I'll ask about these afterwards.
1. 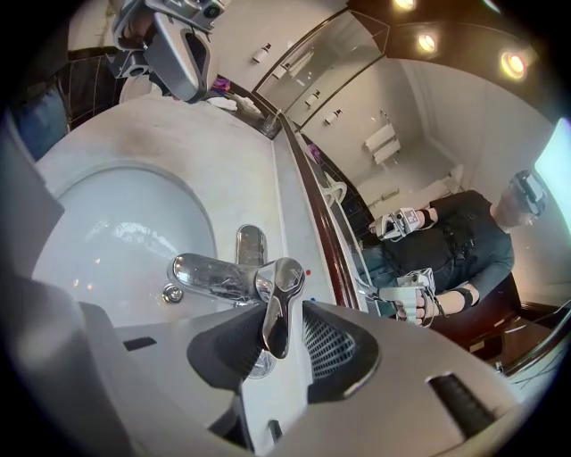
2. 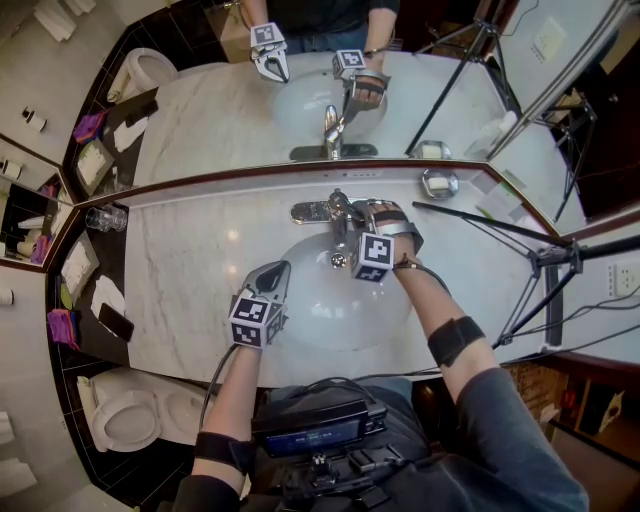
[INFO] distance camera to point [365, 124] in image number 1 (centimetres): 104.2
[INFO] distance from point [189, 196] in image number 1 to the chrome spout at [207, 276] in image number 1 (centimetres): 21.1
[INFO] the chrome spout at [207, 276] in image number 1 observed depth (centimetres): 10.9
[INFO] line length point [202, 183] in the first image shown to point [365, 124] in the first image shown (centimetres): 159.3
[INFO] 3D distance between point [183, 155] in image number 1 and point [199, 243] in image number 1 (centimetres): 22.0
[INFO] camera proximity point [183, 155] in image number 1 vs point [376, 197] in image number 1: point [183, 155] in image number 1
